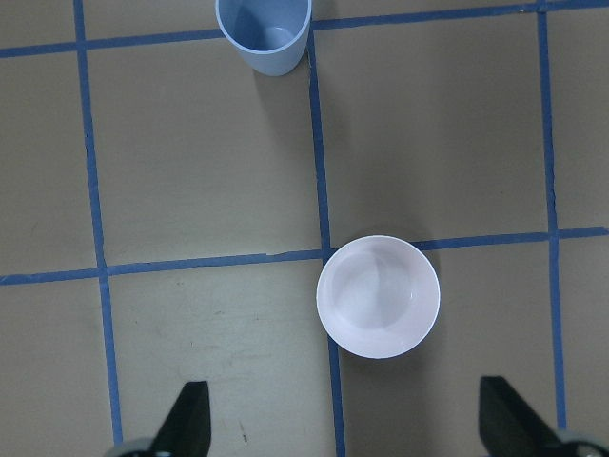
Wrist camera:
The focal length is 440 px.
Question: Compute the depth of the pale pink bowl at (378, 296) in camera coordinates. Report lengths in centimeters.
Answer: About 47.4cm

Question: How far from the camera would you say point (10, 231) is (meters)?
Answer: About 0.480m

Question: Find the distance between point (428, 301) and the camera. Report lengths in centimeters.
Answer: About 44.4cm

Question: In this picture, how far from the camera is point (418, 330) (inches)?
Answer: About 17.5in

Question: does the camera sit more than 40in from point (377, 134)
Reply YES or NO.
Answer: NO

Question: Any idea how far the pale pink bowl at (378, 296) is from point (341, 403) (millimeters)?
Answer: About 124mm

